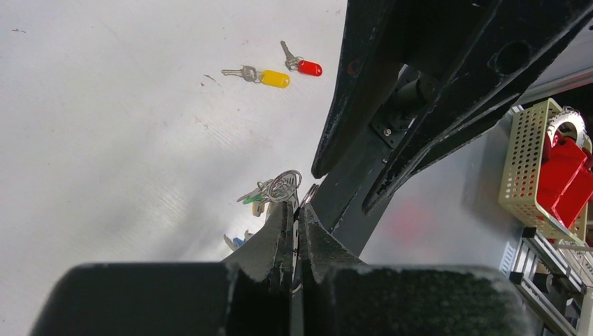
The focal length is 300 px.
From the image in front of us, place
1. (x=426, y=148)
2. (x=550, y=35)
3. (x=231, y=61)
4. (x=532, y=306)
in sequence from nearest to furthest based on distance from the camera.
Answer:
(x=550, y=35) < (x=426, y=148) < (x=231, y=61) < (x=532, y=306)

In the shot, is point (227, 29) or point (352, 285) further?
point (227, 29)

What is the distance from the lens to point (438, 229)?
1.930ft

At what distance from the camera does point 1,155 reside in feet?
0.97

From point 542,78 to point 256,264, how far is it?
84.8 cm

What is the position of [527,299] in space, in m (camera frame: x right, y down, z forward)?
(0.528, 0.299, 0.697)

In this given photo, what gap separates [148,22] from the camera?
0.37m

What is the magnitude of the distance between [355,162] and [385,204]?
9.5 centimetres

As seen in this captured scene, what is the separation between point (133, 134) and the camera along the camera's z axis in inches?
13.88

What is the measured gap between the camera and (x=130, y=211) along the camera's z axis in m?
0.34

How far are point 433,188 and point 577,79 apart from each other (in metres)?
0.39

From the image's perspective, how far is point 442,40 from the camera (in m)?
0.12

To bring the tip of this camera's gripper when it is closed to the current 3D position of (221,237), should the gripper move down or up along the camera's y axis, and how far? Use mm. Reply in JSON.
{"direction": "down", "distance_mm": 66}

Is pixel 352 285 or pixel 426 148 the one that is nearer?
pixel 352 285

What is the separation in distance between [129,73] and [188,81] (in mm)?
67

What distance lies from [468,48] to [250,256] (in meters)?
0.09

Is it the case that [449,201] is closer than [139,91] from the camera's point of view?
No

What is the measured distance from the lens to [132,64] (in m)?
0.36

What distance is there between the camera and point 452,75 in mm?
99

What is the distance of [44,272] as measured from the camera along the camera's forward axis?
0.990 ft

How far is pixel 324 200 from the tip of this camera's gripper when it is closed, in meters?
0.32

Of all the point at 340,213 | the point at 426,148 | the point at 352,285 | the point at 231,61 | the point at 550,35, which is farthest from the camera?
the point at 340,213

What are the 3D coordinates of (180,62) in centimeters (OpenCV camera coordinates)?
(-15.4, -13.9, 38.7)

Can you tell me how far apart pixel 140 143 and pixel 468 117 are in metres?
0.35

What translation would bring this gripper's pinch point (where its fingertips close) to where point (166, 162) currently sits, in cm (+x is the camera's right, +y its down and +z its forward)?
(-16.1, -2.9, 21.7)

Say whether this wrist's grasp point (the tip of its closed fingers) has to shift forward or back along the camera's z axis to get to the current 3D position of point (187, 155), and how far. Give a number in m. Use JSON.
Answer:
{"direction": "forward", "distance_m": 0.229}

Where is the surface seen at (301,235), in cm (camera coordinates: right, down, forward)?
(0.0, 2.1, 10.0)
